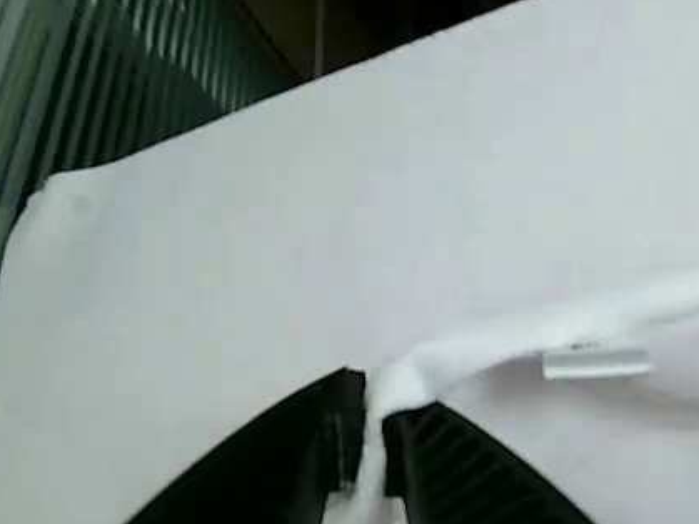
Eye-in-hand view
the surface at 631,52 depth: 47.9 cm
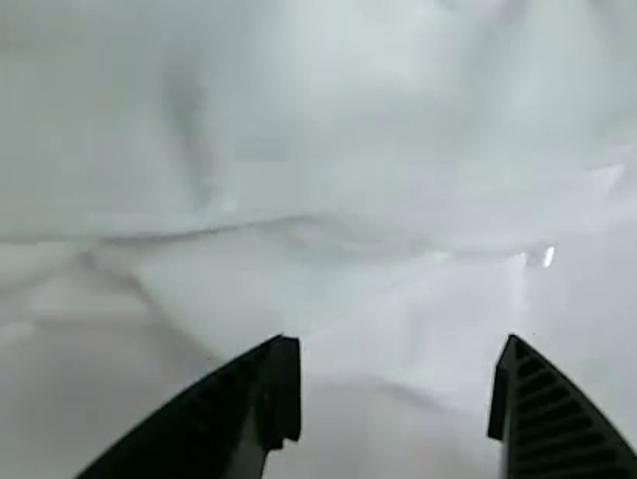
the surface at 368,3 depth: 20.3 cm
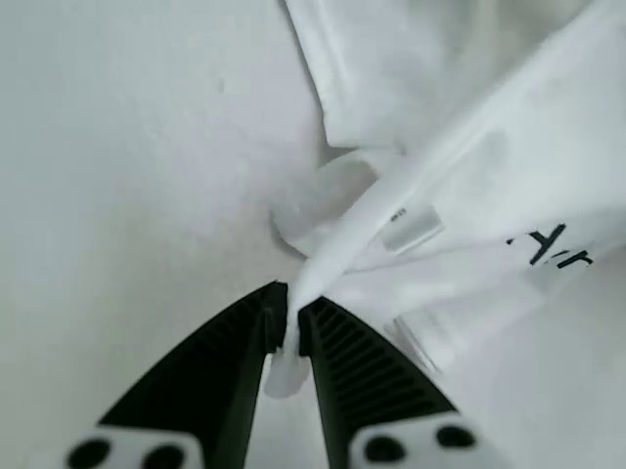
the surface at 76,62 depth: 27.5 cm
